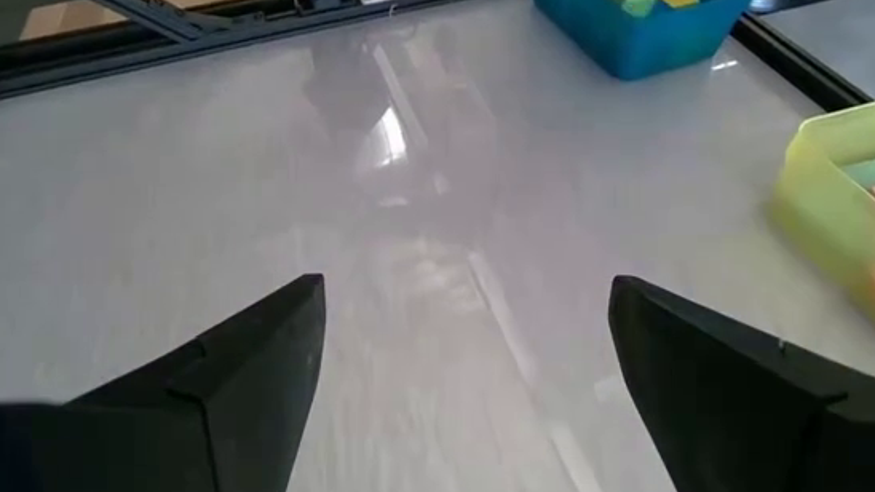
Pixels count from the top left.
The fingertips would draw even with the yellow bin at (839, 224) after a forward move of 18.9 centimeters.
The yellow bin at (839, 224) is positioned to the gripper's right.
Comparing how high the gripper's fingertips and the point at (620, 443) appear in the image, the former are higher.
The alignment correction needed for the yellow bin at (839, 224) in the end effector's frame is 24.3 centimeters to the right and 5.7 centimeters down.
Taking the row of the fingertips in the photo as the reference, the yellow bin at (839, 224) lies above it.
